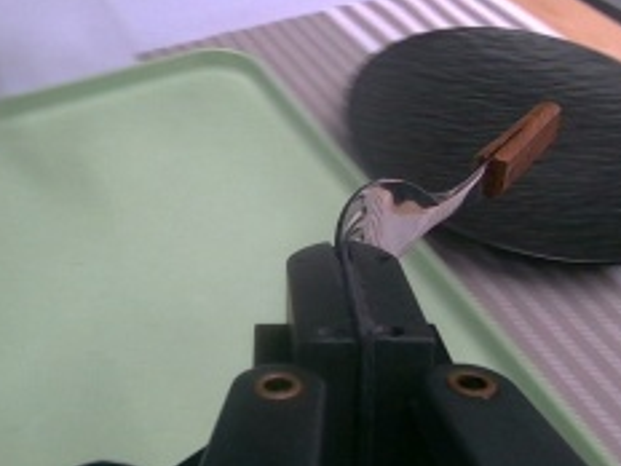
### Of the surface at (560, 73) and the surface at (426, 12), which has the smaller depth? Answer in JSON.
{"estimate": "surface at (560, 73)"}

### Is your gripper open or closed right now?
My gripper is closed.

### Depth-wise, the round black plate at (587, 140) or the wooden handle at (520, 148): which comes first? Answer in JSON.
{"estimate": "wooden handle"}

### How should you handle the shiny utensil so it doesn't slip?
Grip it firmly and move slowly

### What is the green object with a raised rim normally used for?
Carrying or serving food and dishes

